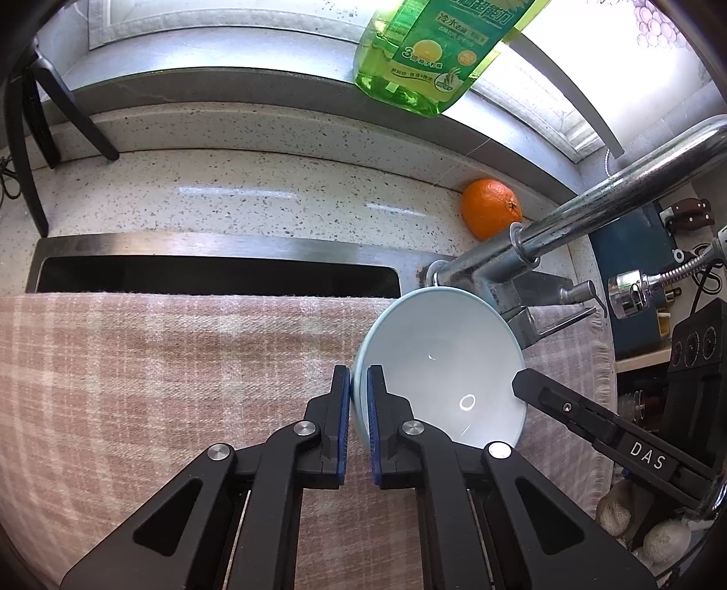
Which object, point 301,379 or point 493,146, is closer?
point 301,379

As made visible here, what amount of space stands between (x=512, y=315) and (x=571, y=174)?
0.370m

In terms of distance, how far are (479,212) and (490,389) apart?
0.635 ft

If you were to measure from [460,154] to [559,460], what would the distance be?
0.373m

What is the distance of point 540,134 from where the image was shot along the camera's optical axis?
0.325m

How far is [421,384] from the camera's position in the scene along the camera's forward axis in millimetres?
150

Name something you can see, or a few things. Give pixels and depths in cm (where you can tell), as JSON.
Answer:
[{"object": "green soap bottle", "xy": [436, 50]}, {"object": "pale blue bowl", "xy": [436, 363], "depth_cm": 15.5}, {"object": "pink checked cloth", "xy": [159, 372], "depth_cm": 12.8}]

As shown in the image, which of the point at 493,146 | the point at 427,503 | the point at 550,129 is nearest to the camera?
the point at 427,503

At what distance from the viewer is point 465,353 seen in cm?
15.8

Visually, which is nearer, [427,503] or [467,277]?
[427,503]

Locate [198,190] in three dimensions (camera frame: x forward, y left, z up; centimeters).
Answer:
(19.7, 13.7, 9.5)

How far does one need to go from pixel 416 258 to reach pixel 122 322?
24.3cm

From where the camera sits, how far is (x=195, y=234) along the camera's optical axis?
0.186 metres

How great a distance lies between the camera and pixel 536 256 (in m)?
0.159

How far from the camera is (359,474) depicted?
6.00 inches

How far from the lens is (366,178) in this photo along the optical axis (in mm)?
265

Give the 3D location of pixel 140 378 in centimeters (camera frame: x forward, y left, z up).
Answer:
(12.2, 12.7, -4.5)

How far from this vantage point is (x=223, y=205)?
0.203 m
